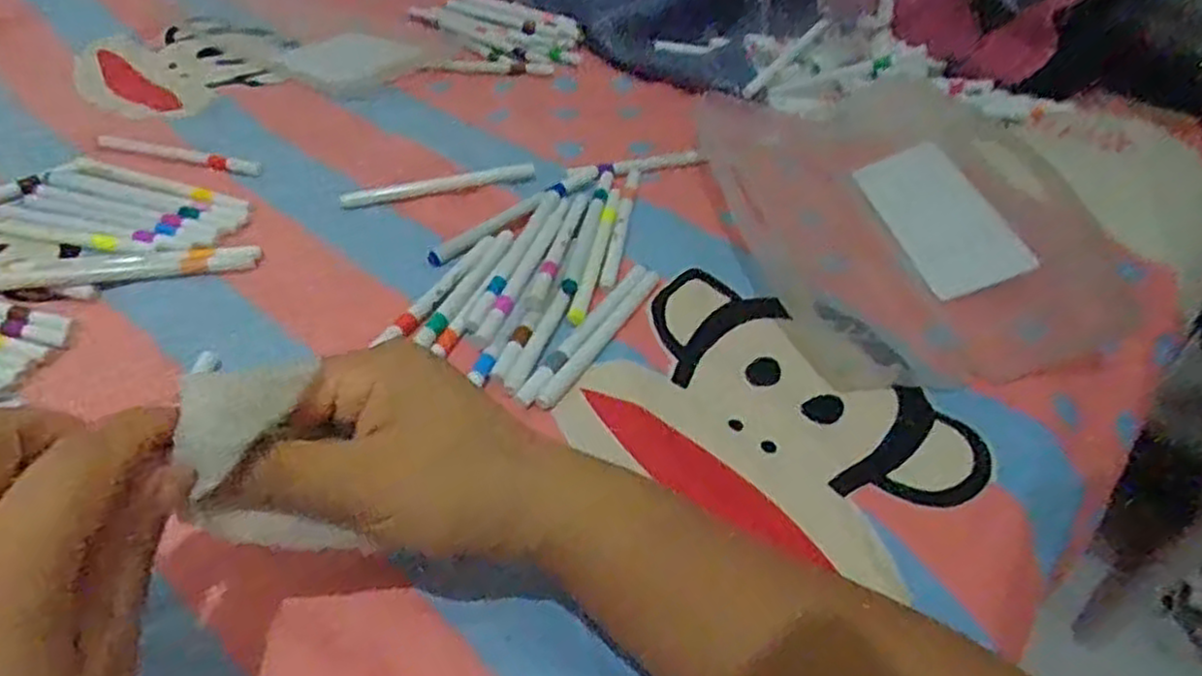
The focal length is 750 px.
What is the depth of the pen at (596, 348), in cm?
40.2
